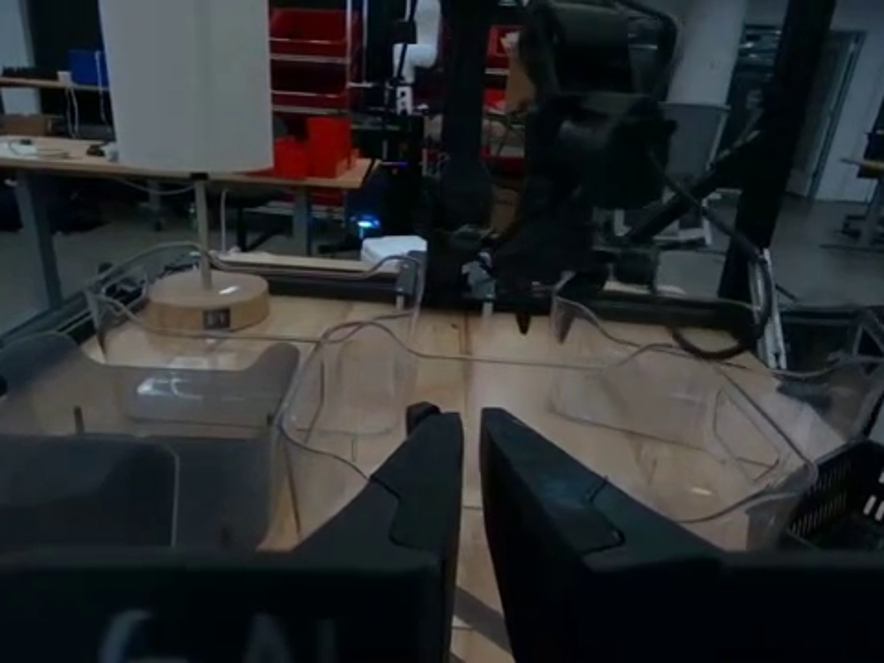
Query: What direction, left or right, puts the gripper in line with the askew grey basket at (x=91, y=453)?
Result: left
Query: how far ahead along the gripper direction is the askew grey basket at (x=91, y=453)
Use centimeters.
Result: 17.7
